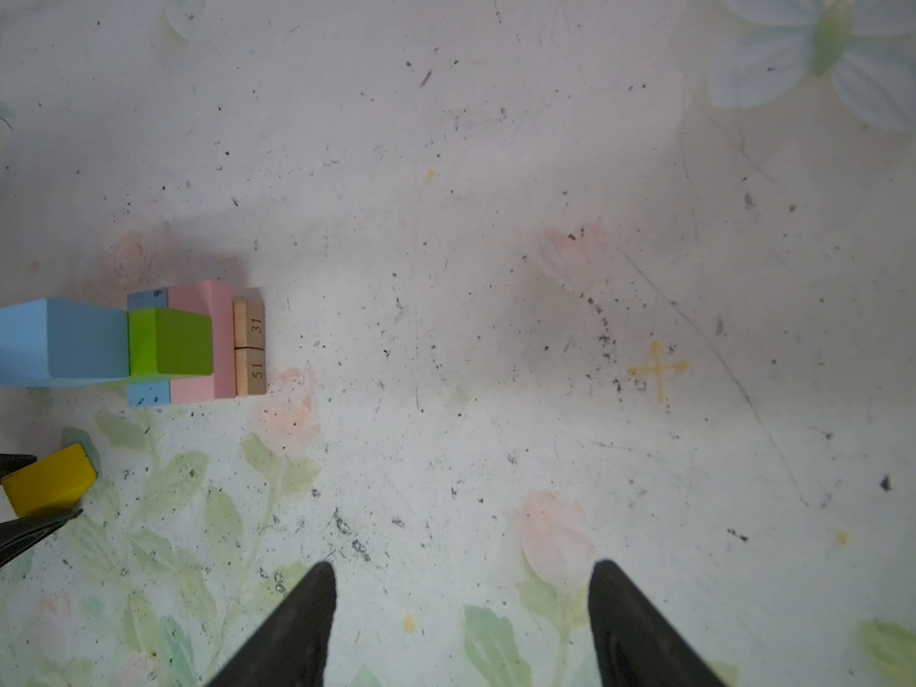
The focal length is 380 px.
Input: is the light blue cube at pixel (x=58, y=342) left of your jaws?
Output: Yes
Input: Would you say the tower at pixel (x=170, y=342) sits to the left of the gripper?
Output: Yes
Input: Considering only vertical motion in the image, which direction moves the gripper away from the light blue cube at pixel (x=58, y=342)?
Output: Down
